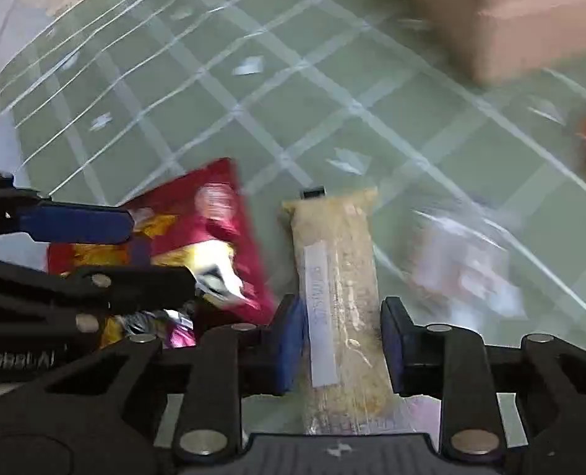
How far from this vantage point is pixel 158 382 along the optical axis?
8.4 centimetres

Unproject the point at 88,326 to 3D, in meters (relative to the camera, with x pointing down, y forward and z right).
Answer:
(0.026, 0.119, -0.058)

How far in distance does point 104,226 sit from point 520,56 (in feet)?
0.728

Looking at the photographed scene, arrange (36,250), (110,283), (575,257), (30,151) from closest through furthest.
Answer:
1. (110,283)
2. (575,257)
3. (36,250)
4. (30,151)

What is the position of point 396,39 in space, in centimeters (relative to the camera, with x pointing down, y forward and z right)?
(-11.9, 25.3, 6.1)

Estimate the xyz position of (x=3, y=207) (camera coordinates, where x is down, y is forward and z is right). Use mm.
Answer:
(-9, 165, -121)

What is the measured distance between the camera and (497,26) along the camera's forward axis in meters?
0.183

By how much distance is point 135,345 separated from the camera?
0.286 feet

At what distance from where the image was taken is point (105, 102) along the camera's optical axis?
0.976ft

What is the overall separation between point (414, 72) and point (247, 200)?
0.116m

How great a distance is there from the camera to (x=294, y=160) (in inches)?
9.24

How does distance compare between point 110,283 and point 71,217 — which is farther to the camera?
point 71,217

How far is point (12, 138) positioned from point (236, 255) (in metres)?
0.245

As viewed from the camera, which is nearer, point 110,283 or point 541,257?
point 110,283

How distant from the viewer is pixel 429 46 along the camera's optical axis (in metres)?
0.245

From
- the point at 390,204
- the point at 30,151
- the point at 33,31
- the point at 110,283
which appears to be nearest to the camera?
the point at 110,283

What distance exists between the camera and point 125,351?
0.085 m

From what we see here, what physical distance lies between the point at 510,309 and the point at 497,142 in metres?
0.085

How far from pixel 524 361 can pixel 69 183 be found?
0.277 metres

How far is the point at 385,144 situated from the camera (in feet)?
0.738

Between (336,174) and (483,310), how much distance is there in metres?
0.096

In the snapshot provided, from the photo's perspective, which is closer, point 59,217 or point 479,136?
point 59,217

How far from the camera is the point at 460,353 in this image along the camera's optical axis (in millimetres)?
82
